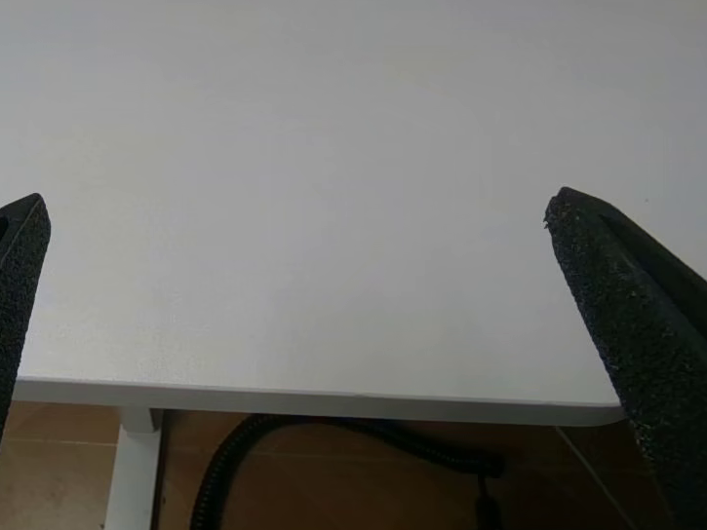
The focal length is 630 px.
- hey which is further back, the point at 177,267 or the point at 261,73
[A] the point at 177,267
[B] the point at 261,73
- [B] the point at 261,73
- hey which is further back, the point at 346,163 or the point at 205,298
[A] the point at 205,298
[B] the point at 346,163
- [B] the point at 346,163
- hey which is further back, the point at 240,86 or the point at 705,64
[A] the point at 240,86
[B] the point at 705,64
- [B] the point at 705,64
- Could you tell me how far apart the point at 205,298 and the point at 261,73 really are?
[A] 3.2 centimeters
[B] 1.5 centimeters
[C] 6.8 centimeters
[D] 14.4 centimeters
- [D] 14.4 centimeters
